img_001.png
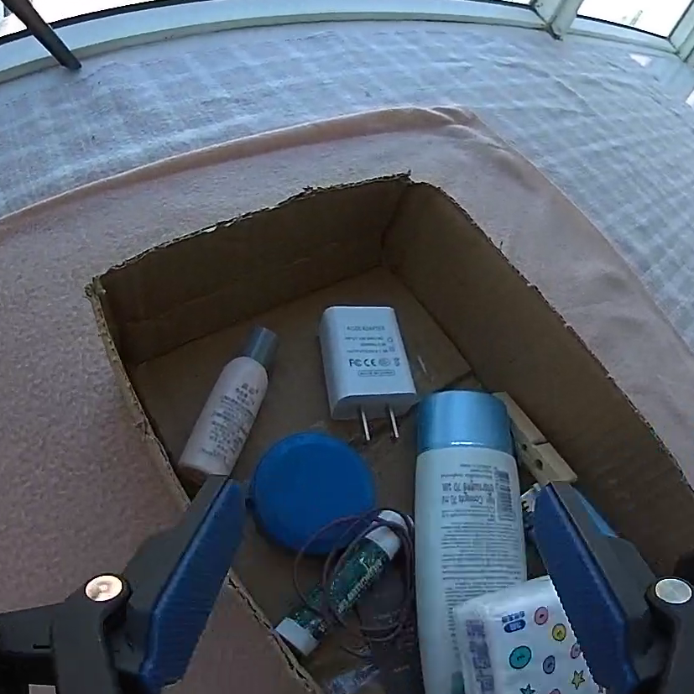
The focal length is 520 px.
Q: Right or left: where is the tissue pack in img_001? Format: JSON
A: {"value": "right"}
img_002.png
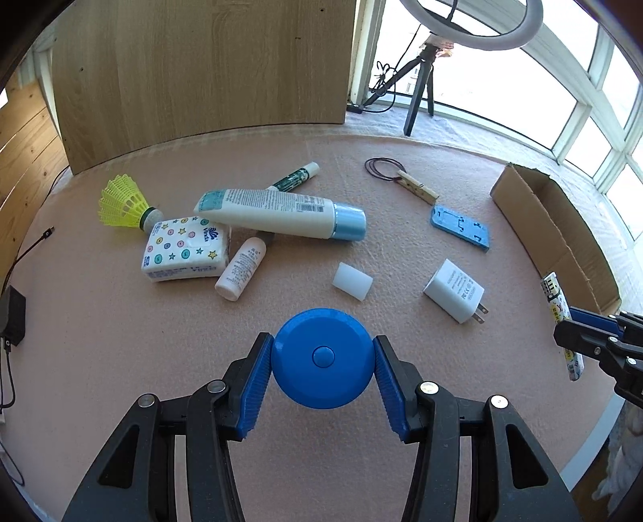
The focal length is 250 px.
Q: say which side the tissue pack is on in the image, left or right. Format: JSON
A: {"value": "left"}
